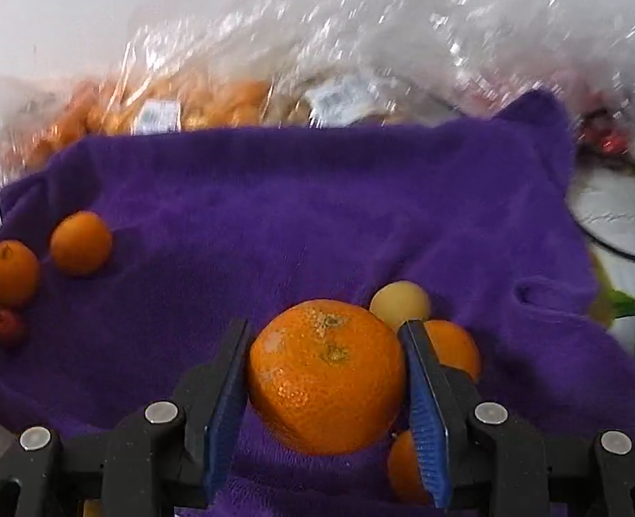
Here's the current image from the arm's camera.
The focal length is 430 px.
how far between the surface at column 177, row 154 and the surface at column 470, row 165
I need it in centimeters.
Around 19.5 centimeters.
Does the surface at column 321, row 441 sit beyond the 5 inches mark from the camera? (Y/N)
N.
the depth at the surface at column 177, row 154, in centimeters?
Around 28.5 centimeters.
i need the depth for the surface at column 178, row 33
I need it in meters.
Around 0.334 meters.
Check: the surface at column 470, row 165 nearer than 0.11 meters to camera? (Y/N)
N.
